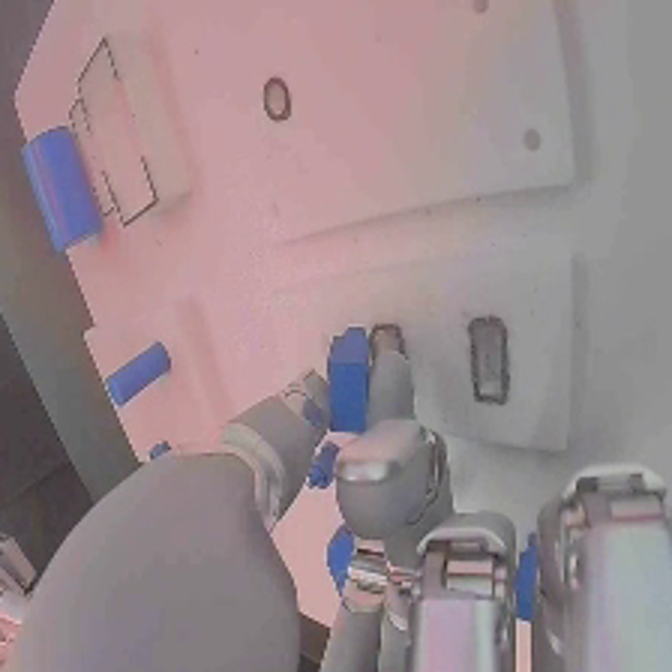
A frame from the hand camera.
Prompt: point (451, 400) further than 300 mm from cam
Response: no

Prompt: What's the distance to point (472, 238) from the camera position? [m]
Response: 0.122 m, roughly.

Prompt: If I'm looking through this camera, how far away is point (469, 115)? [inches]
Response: 4.2 in or so.

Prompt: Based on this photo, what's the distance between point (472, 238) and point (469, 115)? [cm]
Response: Around 3.0 cm, point to point.

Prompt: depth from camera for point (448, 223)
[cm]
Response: Point (448, 223) sits about 12.5 cm away.

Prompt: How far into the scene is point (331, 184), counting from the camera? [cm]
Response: The camera is 13.7 cm from point (331, 184).

